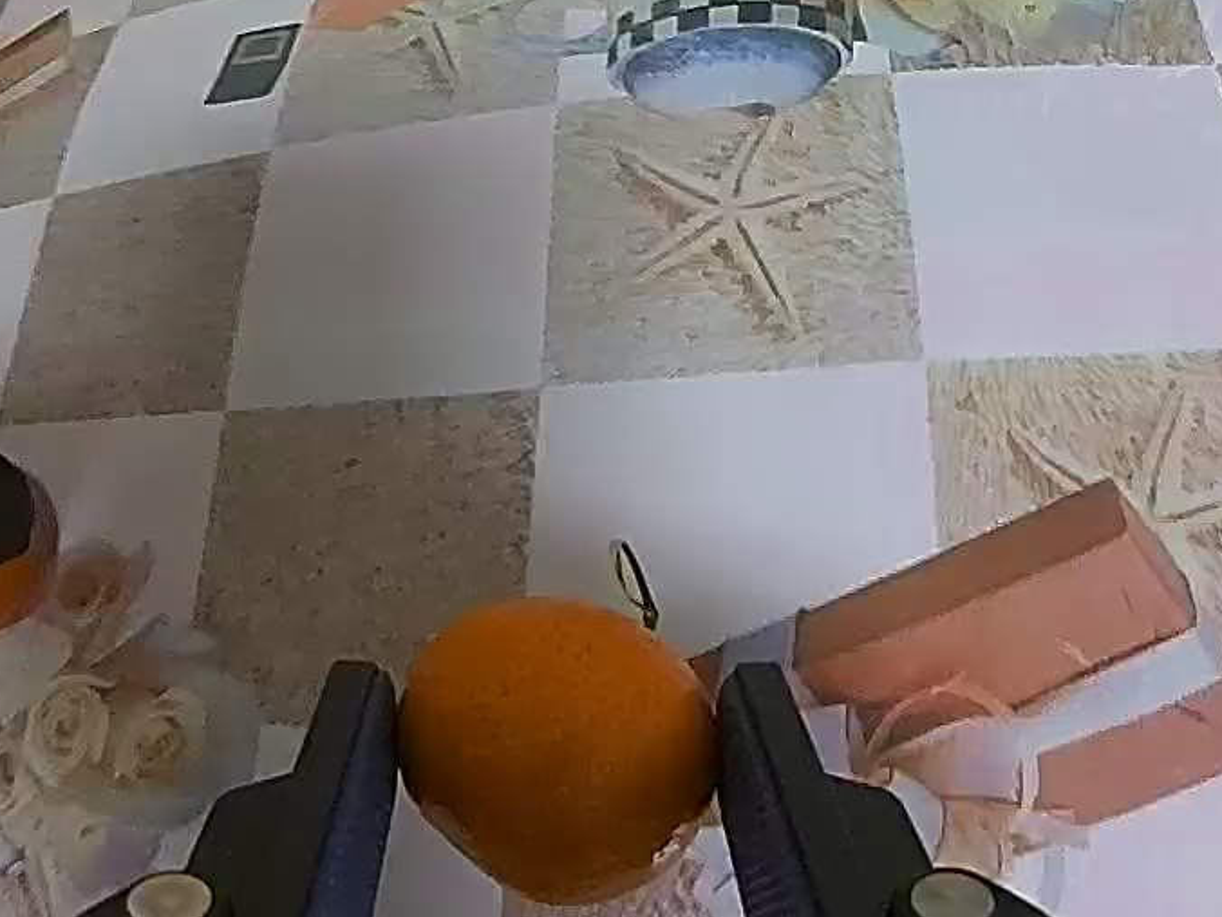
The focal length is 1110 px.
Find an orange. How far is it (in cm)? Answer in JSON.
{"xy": [554, 737], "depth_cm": 10.9}
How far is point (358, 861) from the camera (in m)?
0.093
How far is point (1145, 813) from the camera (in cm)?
13.7
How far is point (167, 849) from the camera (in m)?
0.183
